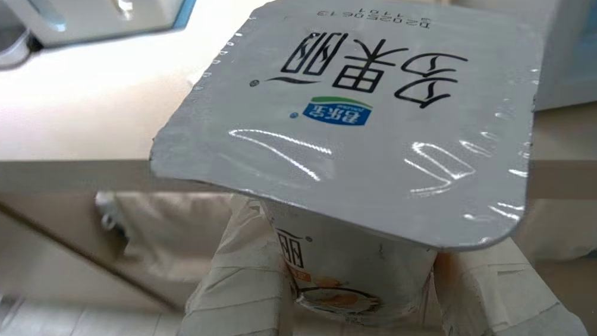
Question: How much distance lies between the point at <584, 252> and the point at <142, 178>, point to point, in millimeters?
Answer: about 835 millimetres

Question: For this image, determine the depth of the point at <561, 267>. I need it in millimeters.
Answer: about 760 millimetres

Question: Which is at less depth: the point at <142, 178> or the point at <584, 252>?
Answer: the point at <142, 178>

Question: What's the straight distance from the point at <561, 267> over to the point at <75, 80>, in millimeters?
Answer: about 981 millimetres

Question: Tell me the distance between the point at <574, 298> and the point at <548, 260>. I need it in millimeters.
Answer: about 93 millimetres

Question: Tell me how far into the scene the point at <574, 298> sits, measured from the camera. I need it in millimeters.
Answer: about 750 millimetres

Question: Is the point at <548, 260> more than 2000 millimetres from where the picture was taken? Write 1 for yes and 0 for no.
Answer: 0

